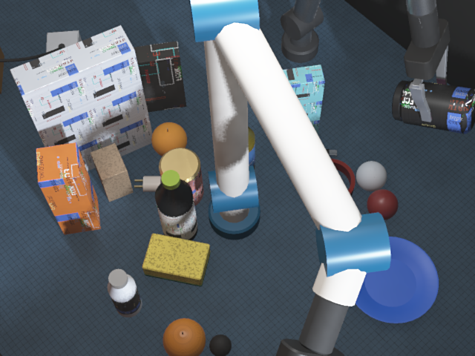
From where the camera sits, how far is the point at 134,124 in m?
1.484

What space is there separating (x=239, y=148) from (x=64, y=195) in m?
0.328

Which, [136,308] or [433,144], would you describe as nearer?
[136,308]

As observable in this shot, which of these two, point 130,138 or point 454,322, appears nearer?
point 454,322

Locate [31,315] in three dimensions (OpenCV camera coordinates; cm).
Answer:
(-36.2, 24.2, 140.1)

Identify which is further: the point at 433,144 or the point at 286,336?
the point at 433,144

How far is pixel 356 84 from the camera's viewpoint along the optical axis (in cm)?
162.2

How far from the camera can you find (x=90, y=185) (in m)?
1.424

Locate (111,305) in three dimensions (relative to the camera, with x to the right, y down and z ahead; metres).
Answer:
(-0.222, 0.225, 1.408)

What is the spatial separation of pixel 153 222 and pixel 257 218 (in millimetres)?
197

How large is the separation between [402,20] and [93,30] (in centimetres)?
64.6

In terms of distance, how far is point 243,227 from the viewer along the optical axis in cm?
143.6

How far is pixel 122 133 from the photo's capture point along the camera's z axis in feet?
4.885

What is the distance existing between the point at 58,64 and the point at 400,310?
0.713 m

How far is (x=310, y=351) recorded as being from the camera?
999 mm

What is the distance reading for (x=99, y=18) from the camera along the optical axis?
1.718 meters

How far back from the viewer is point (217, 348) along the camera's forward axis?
1331mm
